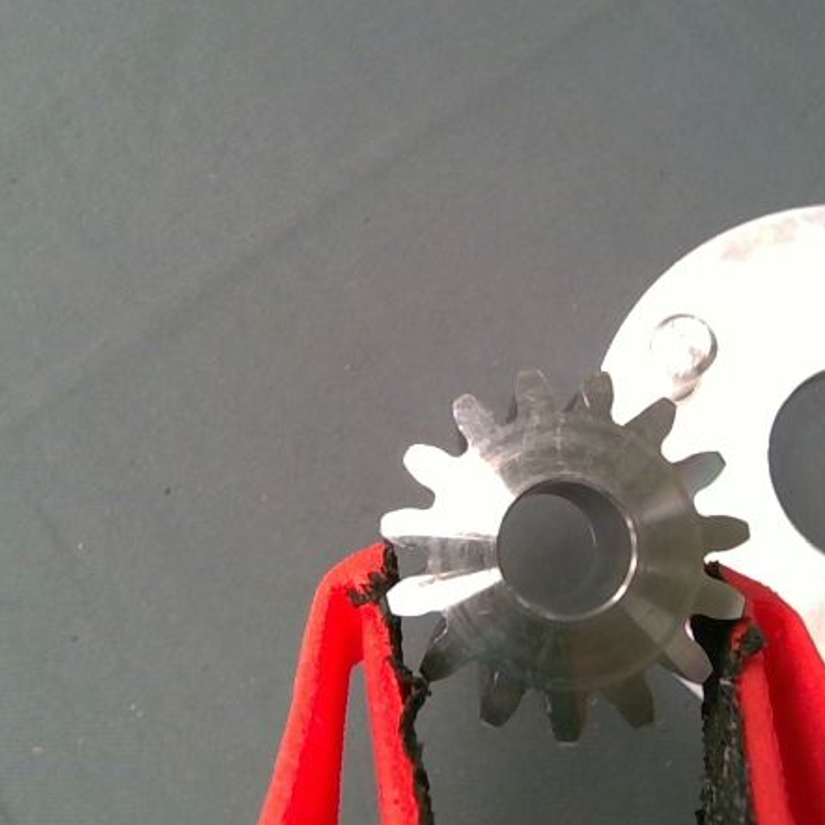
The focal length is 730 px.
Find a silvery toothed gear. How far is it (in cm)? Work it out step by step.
Position in the image: (560, 631)
Endpoints: (508, 420), (635, 725)
Apparent size = √((635 − 508)² + (725 − 420)²) = 330 px
Real size ≈ 3.7 cm
Depth = focal length × real size / apparent size = 730 × 3.7 / 330 = 8.2 cm
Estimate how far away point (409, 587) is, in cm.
7.9
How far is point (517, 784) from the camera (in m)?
0.16
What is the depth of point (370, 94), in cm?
20.8
